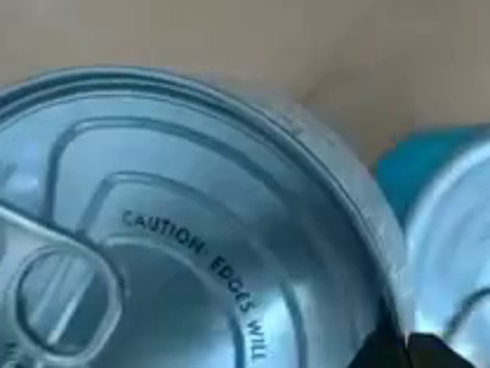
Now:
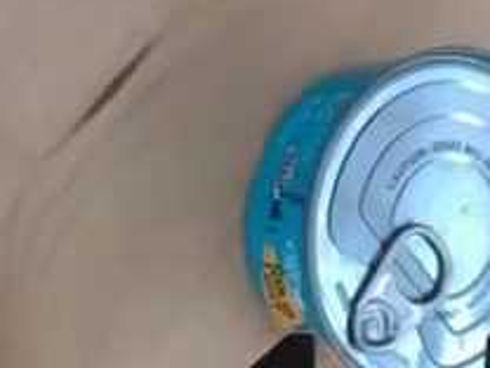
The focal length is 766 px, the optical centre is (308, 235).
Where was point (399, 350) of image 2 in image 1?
out of view
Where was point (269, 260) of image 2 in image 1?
moved
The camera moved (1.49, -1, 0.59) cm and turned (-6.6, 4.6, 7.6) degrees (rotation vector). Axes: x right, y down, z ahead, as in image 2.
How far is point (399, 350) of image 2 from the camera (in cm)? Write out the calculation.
Match in image 1: out of view, so can't triangulate
Estimated depth: about 17.9 cm
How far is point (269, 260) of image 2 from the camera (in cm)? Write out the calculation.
Match in image 1: it moved, so can't triangulate
Estimated depth: about 17.8 cm
